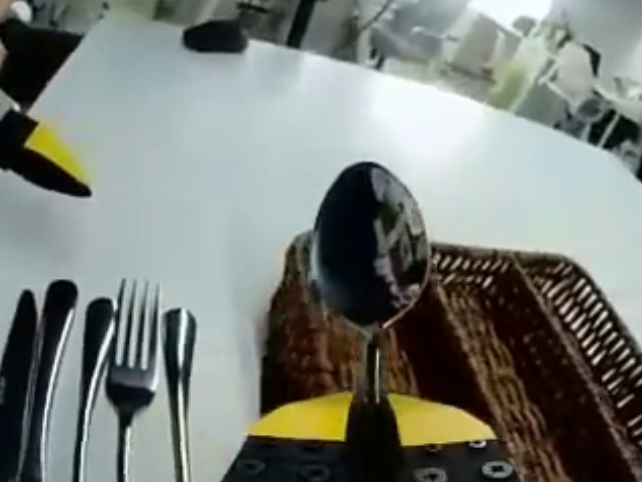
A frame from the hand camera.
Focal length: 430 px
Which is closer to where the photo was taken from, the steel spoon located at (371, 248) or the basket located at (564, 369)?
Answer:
The steel spoon.
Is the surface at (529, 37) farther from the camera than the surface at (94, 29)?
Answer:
Yep.
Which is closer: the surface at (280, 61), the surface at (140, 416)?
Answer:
The surface at (140, 416).
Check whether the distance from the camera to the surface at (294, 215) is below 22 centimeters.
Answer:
Nope.
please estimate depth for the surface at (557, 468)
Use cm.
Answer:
21.3 centimeters.
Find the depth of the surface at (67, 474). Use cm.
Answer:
14.3 centimeters.
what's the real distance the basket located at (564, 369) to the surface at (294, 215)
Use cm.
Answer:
22.4 centimeters.
